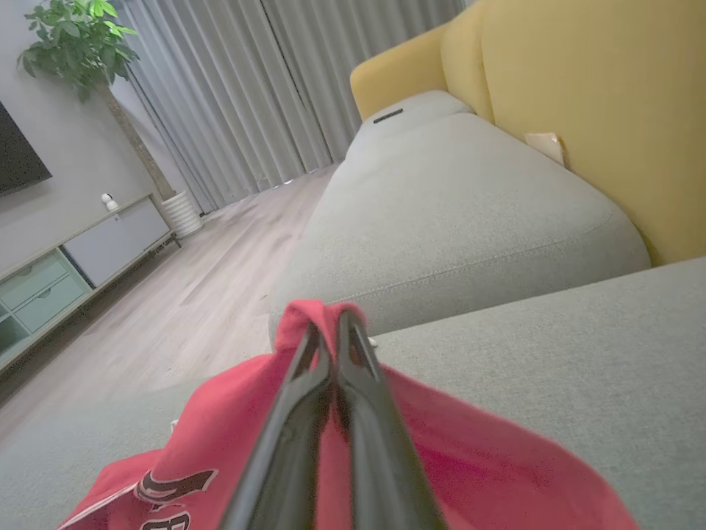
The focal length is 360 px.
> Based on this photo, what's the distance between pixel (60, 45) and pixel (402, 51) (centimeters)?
244.9 centimeters
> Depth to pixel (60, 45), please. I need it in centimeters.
254.8 centimeters
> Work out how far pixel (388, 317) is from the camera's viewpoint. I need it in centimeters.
52.3 centimeters
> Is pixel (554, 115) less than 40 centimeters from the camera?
Nope
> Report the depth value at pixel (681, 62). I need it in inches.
14.8 inches
